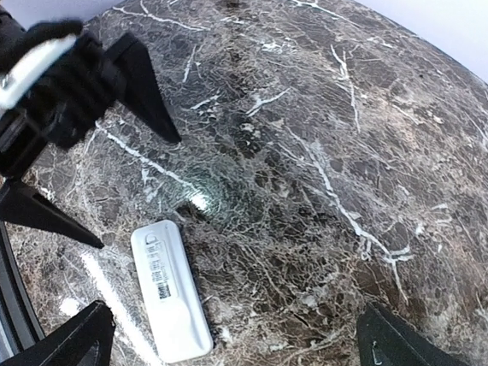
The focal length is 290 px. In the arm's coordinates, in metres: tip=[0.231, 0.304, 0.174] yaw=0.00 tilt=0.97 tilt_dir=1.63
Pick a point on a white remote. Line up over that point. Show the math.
White remote: pixel (179, 327)
Spot straight below the gripper: (252, 326)
Offset right in the image ≈ -0.060 m
Offset up in the image ≈ -0.004 m
Image right, in the arm's axes = (cos(yaw), sin(yaw)) = (cos(0.00), sin(0.00)) = (1.000, 0.000)
Image up, in the arm's axes = (-sin(yaw), cos(yaw)) = (0.000, 1.000)
Move = offset right × image right + offset up × image up = -0.060 × (1.000, 0.000) + (-0.004) × (0.000, 1.000) = (-0.060, -0.004) m
Goal = tip + move = (0.231, 0.304) + (-0.060, -0.004) = (0.171, 0.300) m
Length of the move = √((-0.060)² + (-0.004)²) = 0.060 m
Lined up before the move (within 0.02 m)? 0.060 ≥ 0.02, so no
